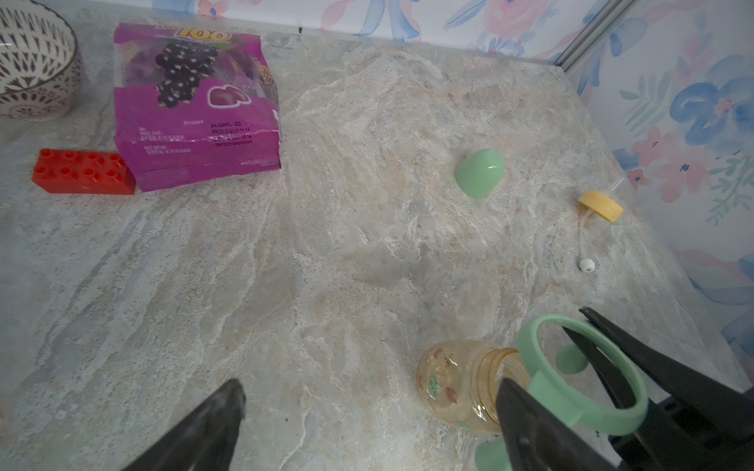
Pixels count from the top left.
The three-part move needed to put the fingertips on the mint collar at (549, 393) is 92 millimeters right, 40 millimeters down and 25 millimeters forward.
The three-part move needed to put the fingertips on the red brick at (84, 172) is 255 millimeters left, 33 millimeters up and 172 millimeters forward.
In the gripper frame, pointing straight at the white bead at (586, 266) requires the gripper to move down.
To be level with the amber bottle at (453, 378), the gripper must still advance 80 millimeters.
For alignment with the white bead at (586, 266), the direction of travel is right.
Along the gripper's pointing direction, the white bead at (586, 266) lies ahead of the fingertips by 269 millimeters.
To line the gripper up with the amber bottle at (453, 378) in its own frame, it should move 66 millimeters right and 102 millimeters down.
